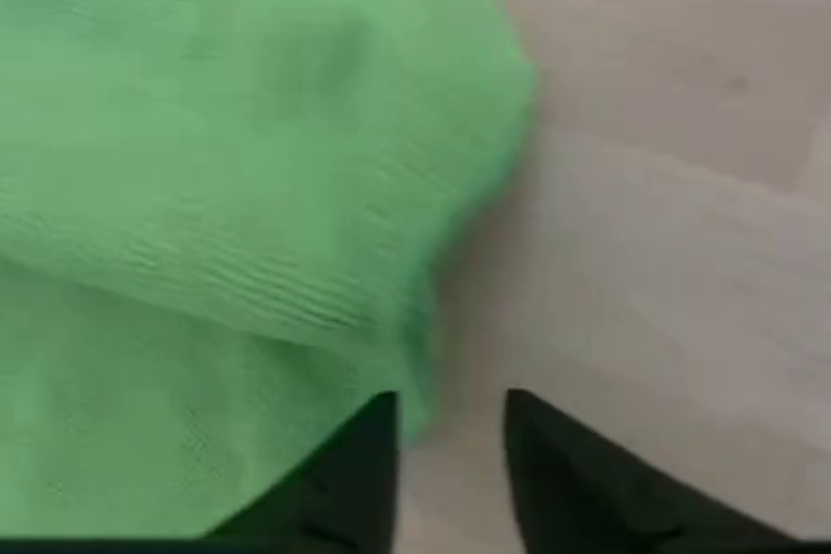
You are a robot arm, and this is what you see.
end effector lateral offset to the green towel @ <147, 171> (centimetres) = 7.4 left
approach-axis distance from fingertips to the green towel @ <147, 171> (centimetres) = 6.5
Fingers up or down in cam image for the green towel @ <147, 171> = up
